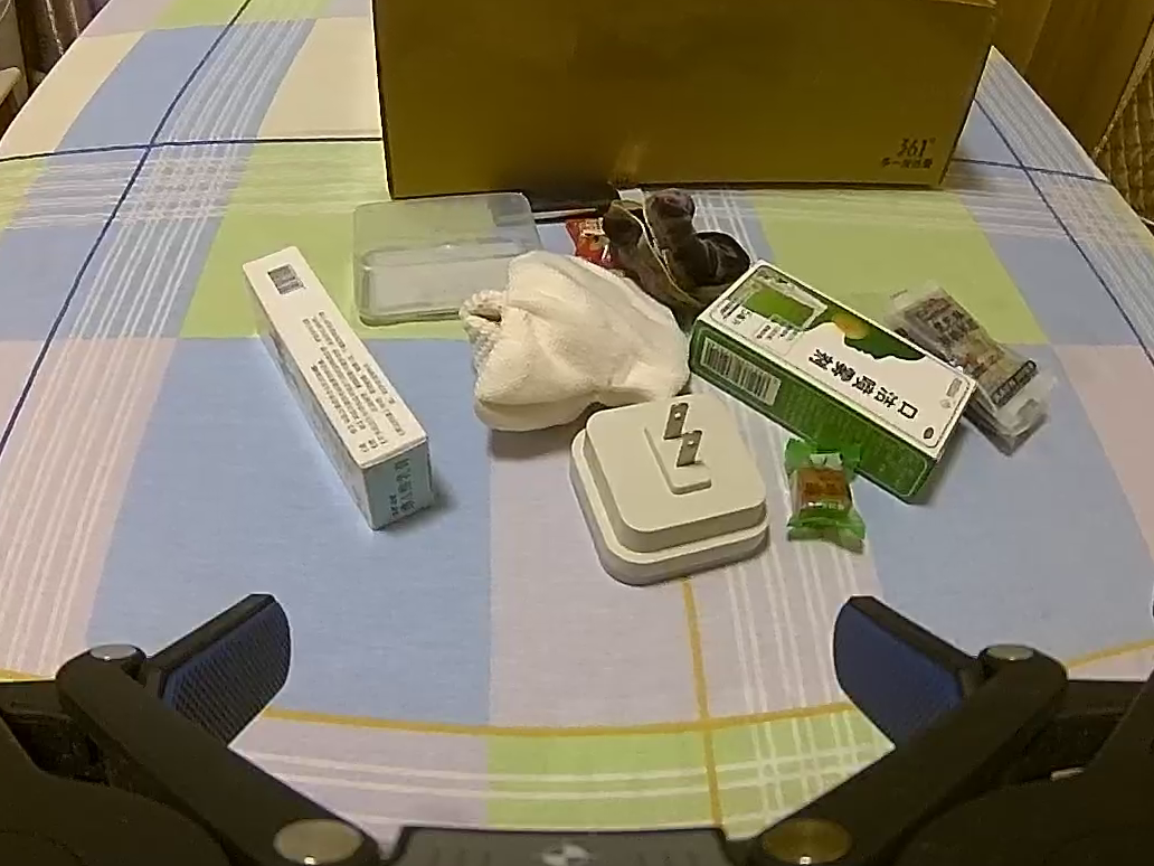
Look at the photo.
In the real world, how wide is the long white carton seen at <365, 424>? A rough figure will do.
Approx. 3 centimeters.
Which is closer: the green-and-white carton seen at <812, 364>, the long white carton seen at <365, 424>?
The long white carton.
